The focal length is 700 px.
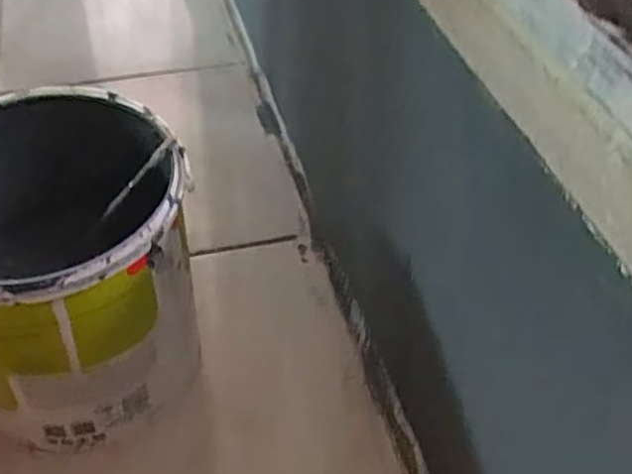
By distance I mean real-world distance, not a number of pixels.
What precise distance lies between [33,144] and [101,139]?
0.171 feet

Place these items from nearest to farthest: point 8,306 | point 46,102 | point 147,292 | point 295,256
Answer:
point 8,306 < point 147,292 < point 46,102 < point 295,256

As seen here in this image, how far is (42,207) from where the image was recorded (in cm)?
52.1

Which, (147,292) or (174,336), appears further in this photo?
(174,336)

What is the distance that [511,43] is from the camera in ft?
1.195

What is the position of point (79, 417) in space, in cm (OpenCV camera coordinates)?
(-16.1, 12.4, 47.2)

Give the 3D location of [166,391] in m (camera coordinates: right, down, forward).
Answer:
(-0.108, 0.111, 0.502)

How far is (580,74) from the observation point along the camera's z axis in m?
0.317

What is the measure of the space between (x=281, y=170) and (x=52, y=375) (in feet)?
1.250

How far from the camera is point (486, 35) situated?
14.77 inches

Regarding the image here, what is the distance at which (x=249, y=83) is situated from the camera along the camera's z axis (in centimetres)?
84.7

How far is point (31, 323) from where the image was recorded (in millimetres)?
387

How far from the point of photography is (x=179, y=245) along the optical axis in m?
0.451

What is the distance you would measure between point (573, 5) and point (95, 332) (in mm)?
310

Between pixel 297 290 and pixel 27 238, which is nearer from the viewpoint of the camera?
pixel 27 238

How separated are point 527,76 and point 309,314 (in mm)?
399

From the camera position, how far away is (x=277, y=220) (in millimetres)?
754

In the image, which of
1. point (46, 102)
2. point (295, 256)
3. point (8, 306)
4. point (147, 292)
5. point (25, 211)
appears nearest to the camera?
point (8, 306)

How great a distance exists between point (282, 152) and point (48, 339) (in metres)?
0.403

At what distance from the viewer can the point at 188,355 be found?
53.0 cm

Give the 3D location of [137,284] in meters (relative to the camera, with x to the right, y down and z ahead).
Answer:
(-0.106, 0.028, 0.411)

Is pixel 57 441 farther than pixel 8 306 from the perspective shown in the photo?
Yes

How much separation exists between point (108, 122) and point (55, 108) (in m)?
0.038
